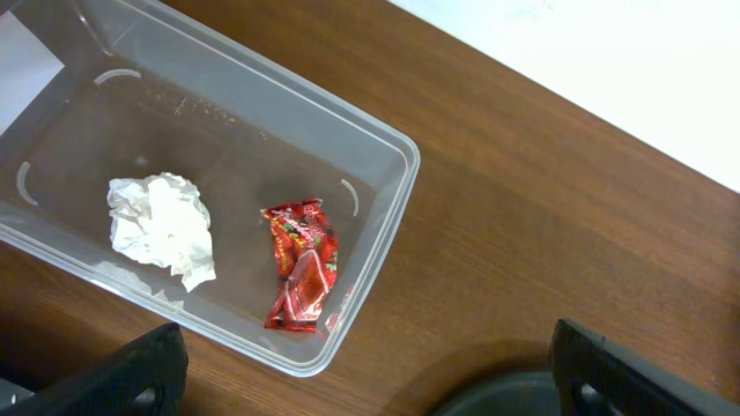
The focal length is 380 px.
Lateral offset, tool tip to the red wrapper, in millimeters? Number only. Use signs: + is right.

-55

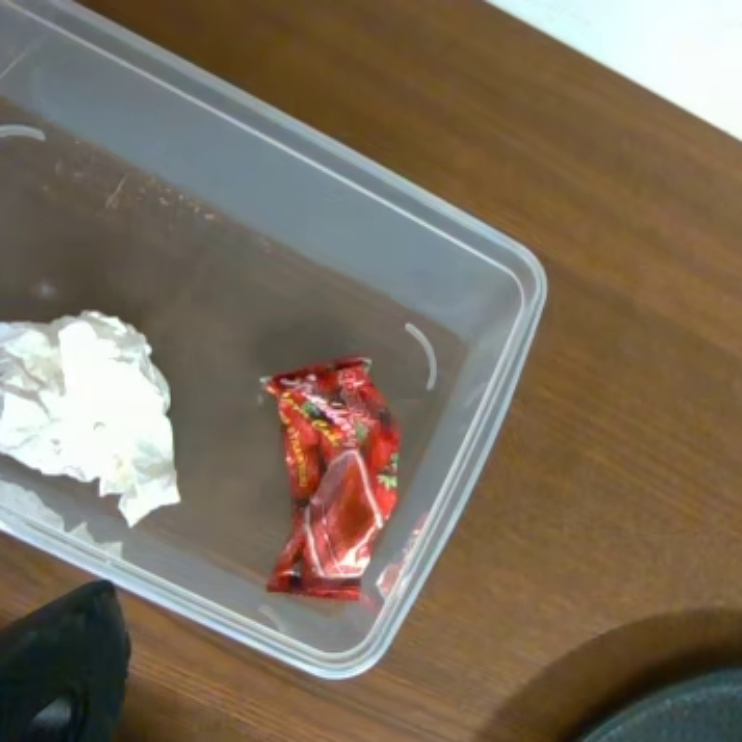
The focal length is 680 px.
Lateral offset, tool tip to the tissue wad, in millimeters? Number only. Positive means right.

-167

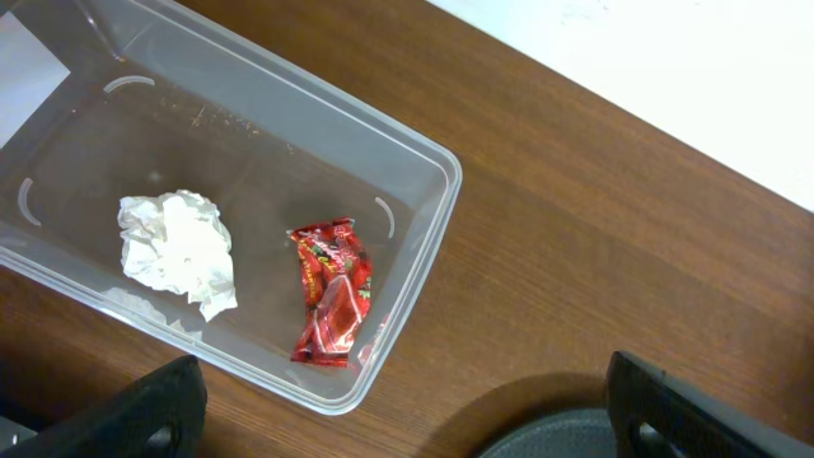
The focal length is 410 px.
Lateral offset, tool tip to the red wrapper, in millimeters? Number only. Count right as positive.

-57

